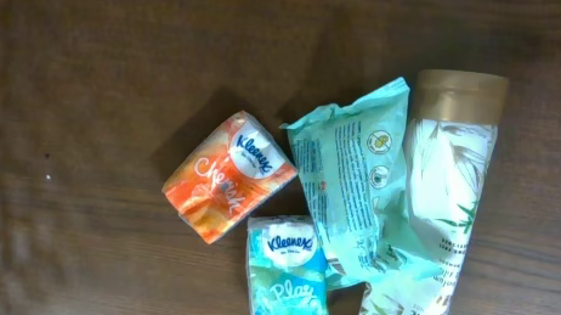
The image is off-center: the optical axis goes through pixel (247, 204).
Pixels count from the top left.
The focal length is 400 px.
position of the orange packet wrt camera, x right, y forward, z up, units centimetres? (-0.5, 24.9, 2.2)
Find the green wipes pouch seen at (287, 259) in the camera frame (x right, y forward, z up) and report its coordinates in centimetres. (2.6, 25.2, -3.5)
